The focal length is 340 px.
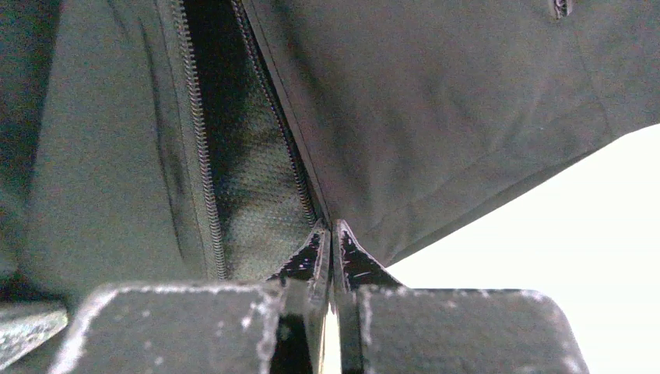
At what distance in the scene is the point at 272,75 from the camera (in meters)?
0.149

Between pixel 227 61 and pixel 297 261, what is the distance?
96mm

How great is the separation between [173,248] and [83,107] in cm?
6.2

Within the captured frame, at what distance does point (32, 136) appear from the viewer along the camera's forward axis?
0.429 feet

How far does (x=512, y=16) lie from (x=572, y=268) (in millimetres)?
180

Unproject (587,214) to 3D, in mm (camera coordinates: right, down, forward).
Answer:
(178, 19, 232)

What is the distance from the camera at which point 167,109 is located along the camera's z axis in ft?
0.410

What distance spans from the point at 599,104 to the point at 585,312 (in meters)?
0.158

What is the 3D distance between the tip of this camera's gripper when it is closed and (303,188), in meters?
0.028

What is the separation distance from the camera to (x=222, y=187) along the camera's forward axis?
0.511 ft

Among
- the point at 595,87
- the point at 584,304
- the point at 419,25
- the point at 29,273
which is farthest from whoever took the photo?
the point at 584,304

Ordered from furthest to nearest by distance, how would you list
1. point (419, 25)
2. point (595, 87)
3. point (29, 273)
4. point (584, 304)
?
point (584, 304) → point (595, 87) → point (419, 25) → point (29, 273)

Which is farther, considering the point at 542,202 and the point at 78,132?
the point at 542,202

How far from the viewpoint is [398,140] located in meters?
0.176

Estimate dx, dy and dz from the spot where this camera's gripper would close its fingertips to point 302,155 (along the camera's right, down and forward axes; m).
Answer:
(-0.014, -0.033, 0.011)

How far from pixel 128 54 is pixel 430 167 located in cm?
14.7

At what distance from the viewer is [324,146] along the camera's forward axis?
166 mm

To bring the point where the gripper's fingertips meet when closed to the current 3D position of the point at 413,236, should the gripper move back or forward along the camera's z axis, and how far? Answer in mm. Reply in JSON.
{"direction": "forward", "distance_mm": 48}

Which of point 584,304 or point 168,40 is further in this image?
point 584,304

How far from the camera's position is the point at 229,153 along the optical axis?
0.505 ft

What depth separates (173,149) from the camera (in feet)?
0.426

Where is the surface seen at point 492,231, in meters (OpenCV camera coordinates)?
(0.102, 0.028, 0.213)

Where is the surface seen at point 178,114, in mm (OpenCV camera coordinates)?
(-59, -28, 127)

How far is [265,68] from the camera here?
0.148 m

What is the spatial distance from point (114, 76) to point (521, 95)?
7.61 inches

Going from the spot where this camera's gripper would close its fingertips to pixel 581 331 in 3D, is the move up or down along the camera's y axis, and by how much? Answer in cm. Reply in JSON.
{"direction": "down", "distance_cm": 9.4}
